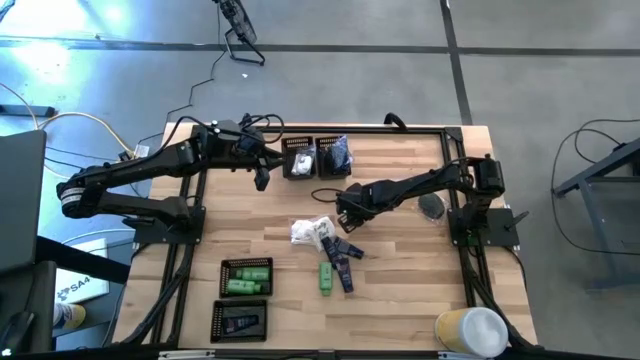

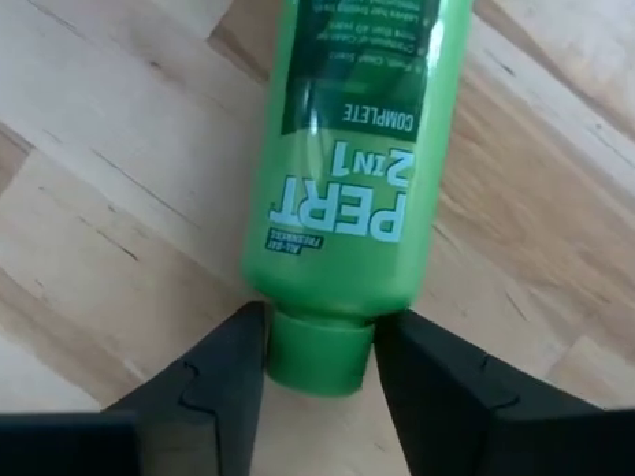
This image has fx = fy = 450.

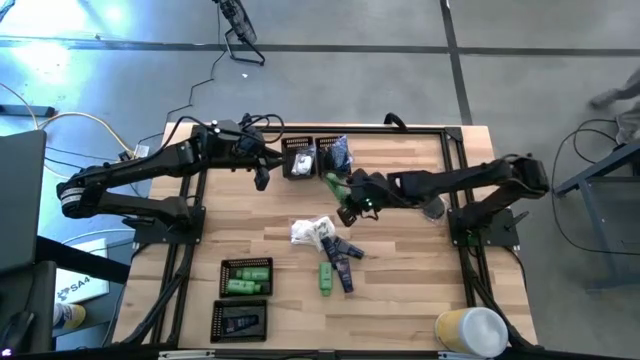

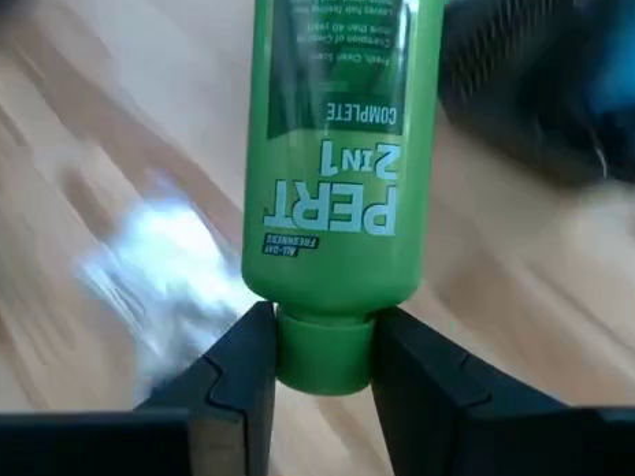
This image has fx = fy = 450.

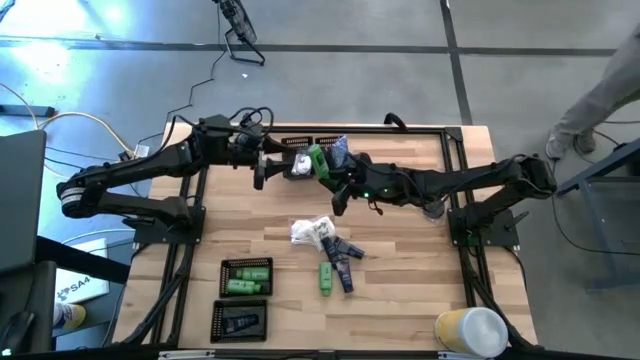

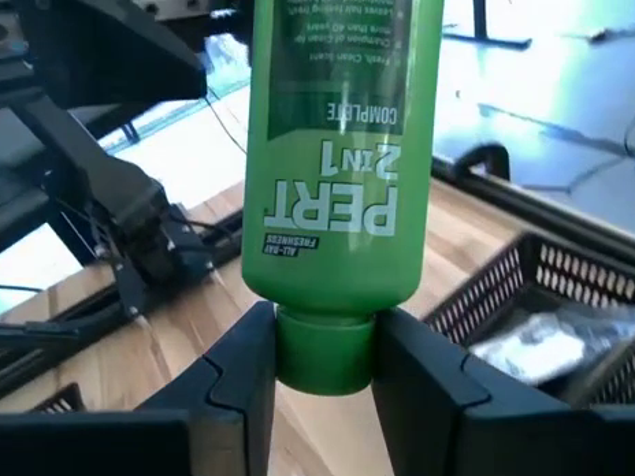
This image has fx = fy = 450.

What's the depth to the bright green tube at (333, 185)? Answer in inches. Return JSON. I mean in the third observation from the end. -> {"result_in": 3.3}
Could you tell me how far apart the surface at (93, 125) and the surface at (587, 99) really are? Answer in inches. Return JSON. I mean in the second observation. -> {"result_in": 4.7}
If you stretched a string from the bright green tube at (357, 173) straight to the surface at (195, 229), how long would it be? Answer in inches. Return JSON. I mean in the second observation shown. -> {"result_in": 1.8}
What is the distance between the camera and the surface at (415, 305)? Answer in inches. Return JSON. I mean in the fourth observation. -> {"result_in": 9.8}
